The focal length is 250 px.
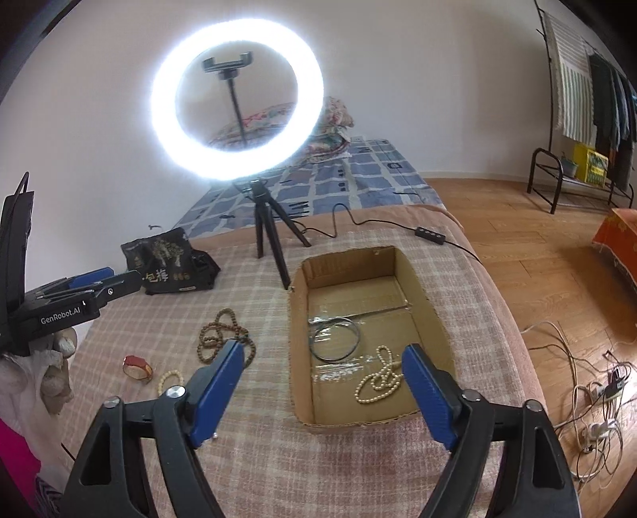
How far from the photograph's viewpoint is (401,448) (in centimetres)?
21.3

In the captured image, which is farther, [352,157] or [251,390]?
[352,157]

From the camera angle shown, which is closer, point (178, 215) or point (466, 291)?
point (466, 291)

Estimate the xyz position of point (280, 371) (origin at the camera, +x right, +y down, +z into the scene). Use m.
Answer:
(-0.056, 0.131, 0.319)

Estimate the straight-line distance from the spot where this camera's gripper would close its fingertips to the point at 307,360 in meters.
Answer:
0.192

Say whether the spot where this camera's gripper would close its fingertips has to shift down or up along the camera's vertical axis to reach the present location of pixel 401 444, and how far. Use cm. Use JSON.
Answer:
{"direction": "down", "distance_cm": 15.1}

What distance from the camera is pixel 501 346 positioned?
268 millimetres

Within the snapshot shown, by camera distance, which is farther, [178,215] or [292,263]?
[178,215]

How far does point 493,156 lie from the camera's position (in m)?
1.333

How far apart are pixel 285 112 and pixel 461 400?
119.4 centimetres

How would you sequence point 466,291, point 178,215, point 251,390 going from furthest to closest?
point 178,215 → point 466,291 → point 251,390

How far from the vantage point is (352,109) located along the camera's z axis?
1295 millimetres

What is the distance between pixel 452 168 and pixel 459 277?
59.97 inches

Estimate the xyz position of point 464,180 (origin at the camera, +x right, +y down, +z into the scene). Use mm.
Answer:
(1057, -707, 1468)

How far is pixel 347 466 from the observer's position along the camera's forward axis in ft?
0.688

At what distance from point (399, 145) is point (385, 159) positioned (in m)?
0.584

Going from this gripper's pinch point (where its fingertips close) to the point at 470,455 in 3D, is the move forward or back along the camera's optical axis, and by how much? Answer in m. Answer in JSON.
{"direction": "back", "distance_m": 0.085}

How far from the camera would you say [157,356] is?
36.8 centimetres

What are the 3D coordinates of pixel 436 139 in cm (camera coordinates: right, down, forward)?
(79.8, -94.3, 135.5)

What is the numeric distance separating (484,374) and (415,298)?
149 millimetres

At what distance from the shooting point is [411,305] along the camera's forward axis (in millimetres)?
345

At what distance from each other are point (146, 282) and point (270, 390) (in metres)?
0.431

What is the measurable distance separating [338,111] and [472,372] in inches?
43.52

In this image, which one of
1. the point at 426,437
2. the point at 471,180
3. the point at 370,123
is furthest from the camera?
the point at 471,180

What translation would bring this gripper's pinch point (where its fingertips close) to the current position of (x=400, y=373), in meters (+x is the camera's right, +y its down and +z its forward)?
(0.098, 0.083, 0.147)

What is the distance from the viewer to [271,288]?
1.502 ft

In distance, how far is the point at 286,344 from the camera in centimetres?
35.3
